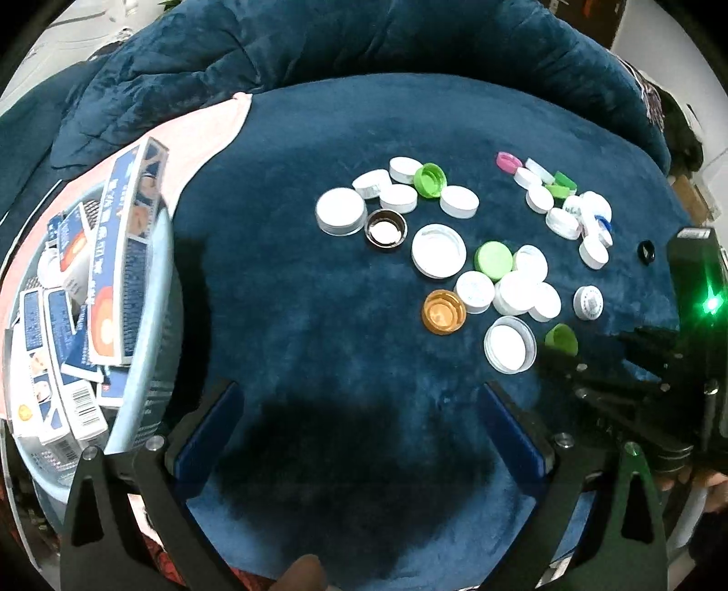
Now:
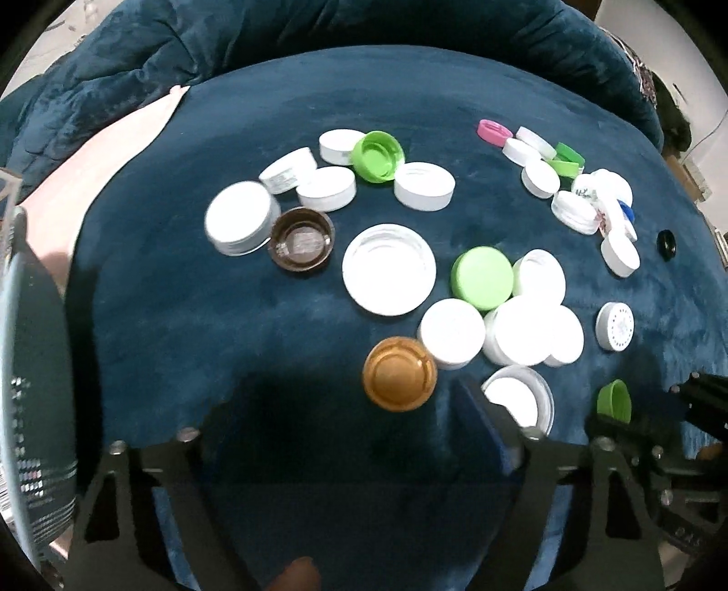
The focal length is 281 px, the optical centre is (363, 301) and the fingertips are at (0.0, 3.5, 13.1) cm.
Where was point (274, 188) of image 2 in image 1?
[365, 195]
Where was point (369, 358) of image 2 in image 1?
[425, 301]
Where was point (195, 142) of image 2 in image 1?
[277, 149]
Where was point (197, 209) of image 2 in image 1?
[301, 203]
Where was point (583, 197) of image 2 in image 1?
[570, 213]
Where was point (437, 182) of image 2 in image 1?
[467, 200]
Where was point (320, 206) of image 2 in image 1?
[396, 209]
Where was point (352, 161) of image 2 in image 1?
[413, 182]
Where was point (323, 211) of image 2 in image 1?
[399, 213]
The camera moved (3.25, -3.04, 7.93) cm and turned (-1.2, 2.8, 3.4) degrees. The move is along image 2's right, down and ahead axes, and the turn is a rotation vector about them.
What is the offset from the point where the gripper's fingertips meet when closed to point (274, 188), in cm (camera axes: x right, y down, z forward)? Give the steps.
Same point in image 1: (365, 195)
Lens distortion: too large to triangulate
Depth by eye ≈ 13.8 cm
Right of the camera ≈ -4.8 cm
Down from the camera ≈ -6.1 cm
From the fingertips = (right, down, depth) - fingertips = (-4.8, -6.1, 13.8) - (0.0, 3.5, 13.1) = (-4.8, -9.6, 0.7) cm
Between the fingers? no
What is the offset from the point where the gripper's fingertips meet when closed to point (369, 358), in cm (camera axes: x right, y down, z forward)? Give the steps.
Same point in image 1: (425, 301)
Lens distortion: small
With the camera's turn undone = (425, 301) rotated by (1.2, -2.8, -3.4) degrees = (410, 292)
Disparity in y = 292 - 358 = -66 px
Pixels from centre = 292 - 301 = -9 px
Depth = (focal length · move down - pixels from centre · move ahead) / disparity = (281 · (-3.04) - (-9) · 7.93) / (-66) = (-854.24 - (-71.37)) / (-66) = -782.87 / (-66) = 11.9 cm
Right of the camera = (x - centre x) · depth / focal length = (369 - 363) · 11.9 / 281 = 0.3 cm
Down from the camera = (y - centre y) · depth / focal length = (358 - 301) · 11.9 / 281 = 2.4 cm
From the fingertips = (right, down, depth) - fingertips = (0.3, 2.4, 11.9) - (0.0, 3.5, 13.1) = (0.3, -1.1, -1.2) cm
Between the fingers? maybe
